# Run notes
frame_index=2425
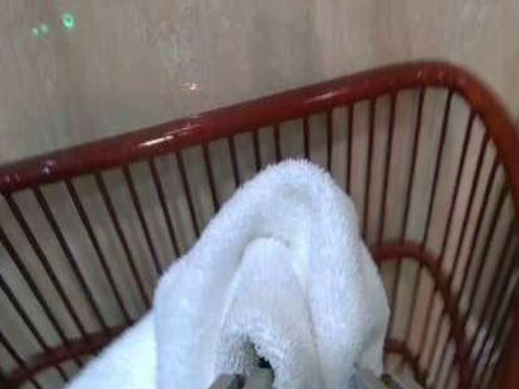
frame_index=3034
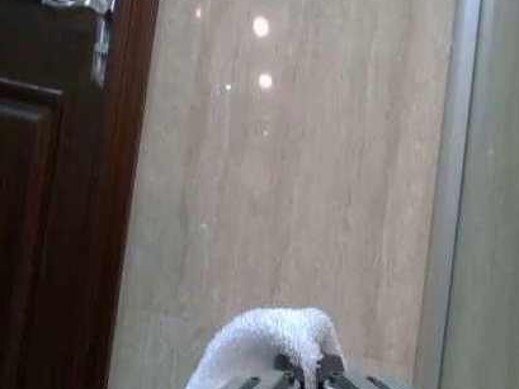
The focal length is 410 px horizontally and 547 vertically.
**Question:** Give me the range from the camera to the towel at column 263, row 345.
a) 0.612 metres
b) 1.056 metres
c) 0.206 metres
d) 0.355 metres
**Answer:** c)

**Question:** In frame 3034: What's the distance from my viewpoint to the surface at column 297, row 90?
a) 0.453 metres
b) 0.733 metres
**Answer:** b)

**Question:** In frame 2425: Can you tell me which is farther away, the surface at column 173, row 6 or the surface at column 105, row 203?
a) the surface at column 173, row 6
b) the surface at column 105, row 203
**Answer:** b)

